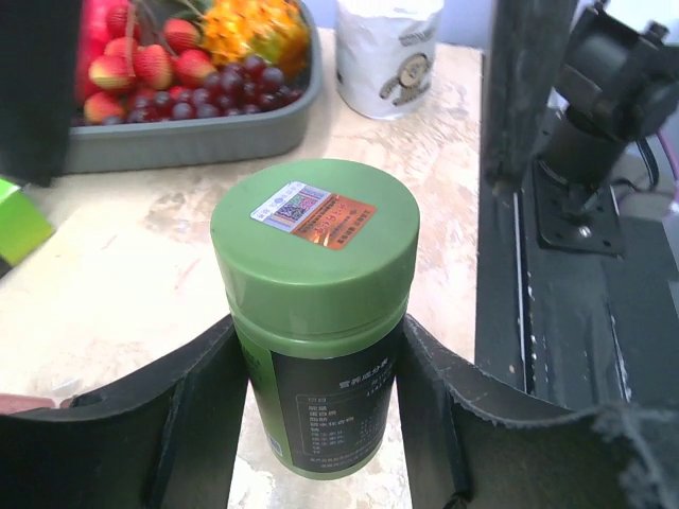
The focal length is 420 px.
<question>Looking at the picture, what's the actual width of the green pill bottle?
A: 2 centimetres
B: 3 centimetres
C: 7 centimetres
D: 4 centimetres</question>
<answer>D</answer>
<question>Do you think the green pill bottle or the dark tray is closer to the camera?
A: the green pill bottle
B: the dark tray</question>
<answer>A</answer>
